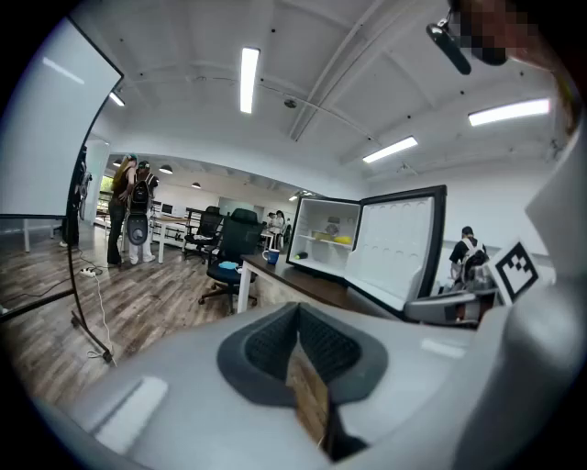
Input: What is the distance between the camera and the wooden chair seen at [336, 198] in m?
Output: There isn't a wooden chair in this view.
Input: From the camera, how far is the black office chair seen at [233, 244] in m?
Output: 1.67 meters.
